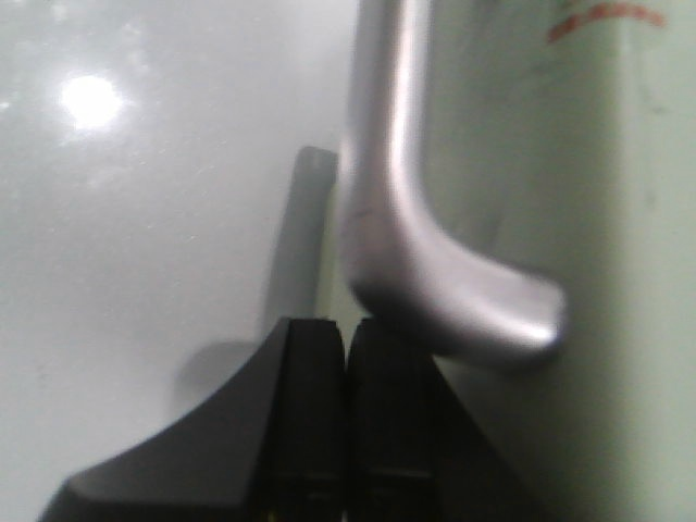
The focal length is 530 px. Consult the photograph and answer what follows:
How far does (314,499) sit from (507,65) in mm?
99

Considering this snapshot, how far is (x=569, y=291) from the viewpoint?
0.094m

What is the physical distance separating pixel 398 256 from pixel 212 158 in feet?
0.858

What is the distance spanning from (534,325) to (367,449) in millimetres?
35

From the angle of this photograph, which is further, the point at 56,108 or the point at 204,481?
the point at 56,108

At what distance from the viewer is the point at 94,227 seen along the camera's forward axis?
28.3 centimetres

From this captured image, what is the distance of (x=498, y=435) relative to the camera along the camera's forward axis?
0.101 metres

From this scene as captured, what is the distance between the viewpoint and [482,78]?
13.1 centimetres

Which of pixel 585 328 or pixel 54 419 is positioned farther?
pixel 54 419

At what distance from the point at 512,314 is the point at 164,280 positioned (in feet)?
0.795

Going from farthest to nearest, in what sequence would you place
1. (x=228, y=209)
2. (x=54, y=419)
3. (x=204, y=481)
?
(x=228, y=209) > (x=54, y=419) > (x=204, y=481)

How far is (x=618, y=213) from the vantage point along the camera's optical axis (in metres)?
0.095

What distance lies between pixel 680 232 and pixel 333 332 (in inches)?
2.64

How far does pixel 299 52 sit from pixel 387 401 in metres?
0.334

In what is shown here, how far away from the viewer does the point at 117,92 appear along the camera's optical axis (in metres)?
0.309

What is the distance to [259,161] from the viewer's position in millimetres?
341

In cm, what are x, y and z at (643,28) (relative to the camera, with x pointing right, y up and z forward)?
(5.7, 4.0, 10.4)

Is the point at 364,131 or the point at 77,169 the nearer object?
the point at 364,131

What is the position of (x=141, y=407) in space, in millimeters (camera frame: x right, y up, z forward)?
(-104, -86, 271)

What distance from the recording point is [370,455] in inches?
2.94

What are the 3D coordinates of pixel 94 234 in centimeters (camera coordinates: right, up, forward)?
(-13.4, 0.1, 28.2)

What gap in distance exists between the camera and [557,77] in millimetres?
107

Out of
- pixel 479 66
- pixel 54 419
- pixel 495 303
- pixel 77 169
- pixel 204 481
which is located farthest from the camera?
pixel 77 169
